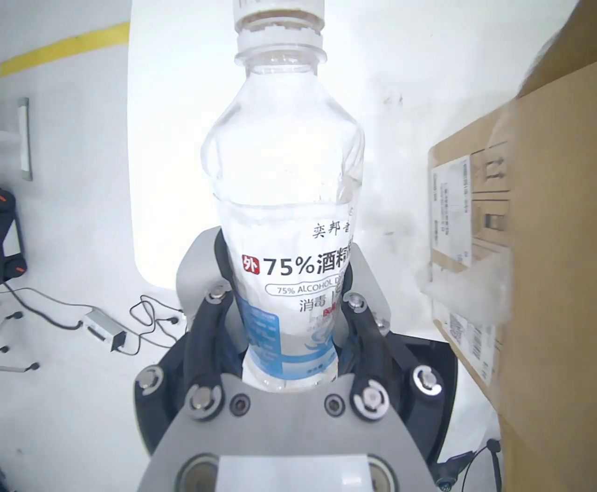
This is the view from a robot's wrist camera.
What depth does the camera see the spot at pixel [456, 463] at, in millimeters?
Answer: 637
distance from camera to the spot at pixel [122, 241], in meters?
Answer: 1.142
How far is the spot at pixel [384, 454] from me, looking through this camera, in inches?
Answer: 1.9
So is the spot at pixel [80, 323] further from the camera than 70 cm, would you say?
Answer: yes
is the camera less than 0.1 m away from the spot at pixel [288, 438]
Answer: yes
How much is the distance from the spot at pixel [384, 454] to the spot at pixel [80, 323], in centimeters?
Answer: 191.6
